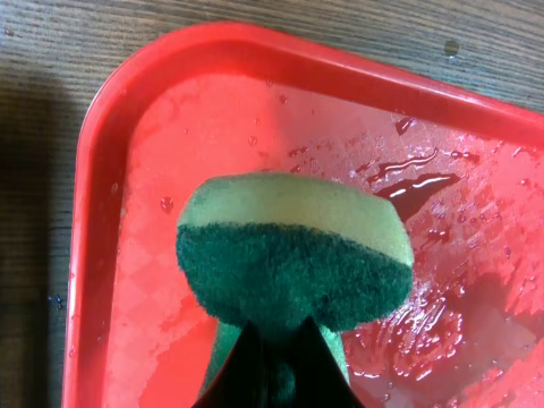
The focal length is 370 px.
Give me the depth of the spot at <479, 175>.
18.2 centimeters.
Need depth of the spot at <180, 118> from the camera.
12.9 centimeters.
What depth would a depth sensor at the camera report for the spot at <393, 149>?
16.0 centimeters.
Looking at this photo, what's the depth of the spot at <184, 360>?
17.0 centimeters.
Of the spot at <478, 166> and the spot at <347, 61>, is the latter farther from the camera? (Y/N)
N.
distance from camera to the spot at <153, 309>?
15.4 centimeters.
